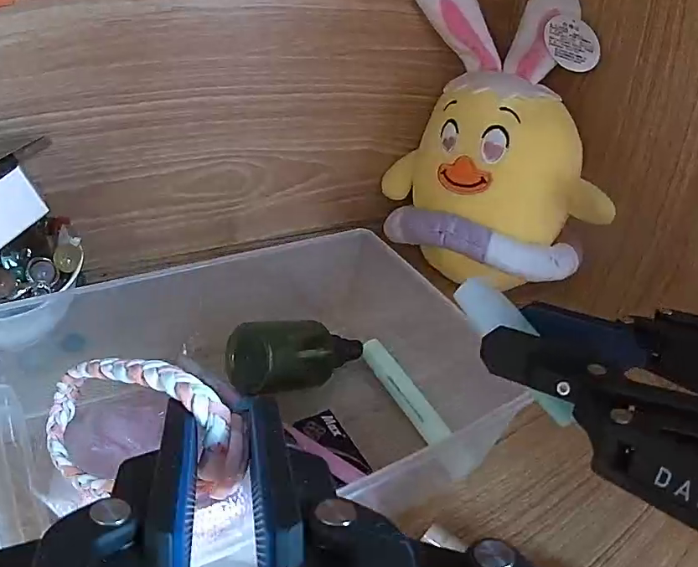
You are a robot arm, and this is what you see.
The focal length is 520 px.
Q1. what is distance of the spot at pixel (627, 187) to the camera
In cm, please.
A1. about 39.7 cm

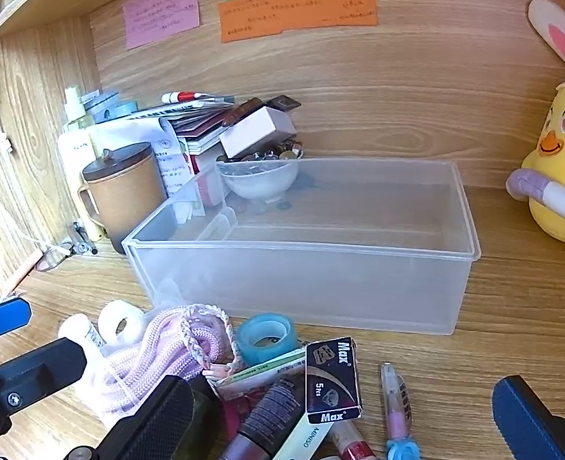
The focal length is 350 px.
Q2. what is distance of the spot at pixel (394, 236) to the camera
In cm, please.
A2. about 34.1 cm

